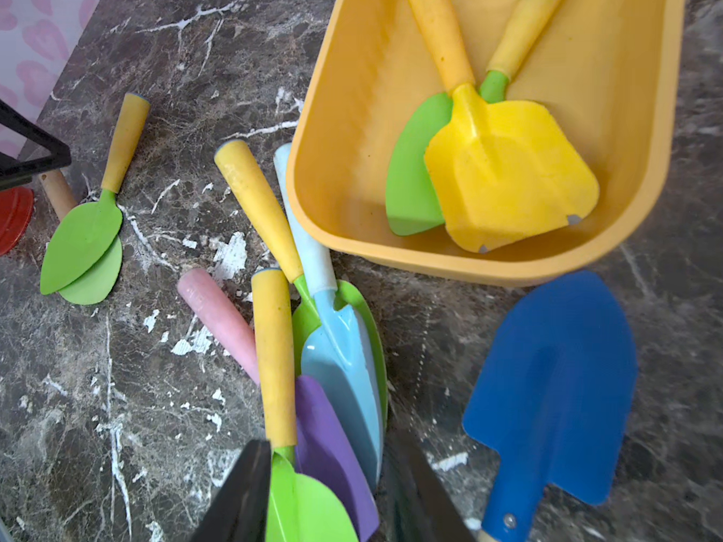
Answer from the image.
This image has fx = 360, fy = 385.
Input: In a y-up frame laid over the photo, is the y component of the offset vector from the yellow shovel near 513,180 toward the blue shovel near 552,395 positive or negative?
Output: negative
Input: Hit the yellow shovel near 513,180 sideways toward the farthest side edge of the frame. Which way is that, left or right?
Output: left
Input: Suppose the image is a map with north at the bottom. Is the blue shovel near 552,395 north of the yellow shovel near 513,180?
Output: yes
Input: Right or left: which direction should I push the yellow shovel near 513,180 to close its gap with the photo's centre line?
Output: left
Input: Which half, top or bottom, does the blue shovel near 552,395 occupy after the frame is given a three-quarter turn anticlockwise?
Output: bottom
